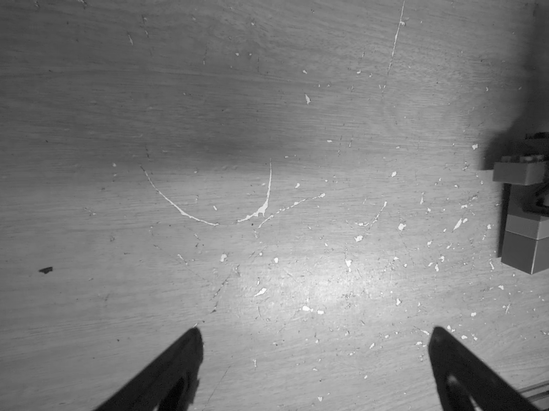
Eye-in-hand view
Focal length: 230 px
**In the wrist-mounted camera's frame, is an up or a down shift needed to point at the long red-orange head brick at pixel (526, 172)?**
up

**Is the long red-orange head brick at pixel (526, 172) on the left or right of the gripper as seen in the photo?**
right

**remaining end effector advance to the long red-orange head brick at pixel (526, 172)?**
around 14.5 cm

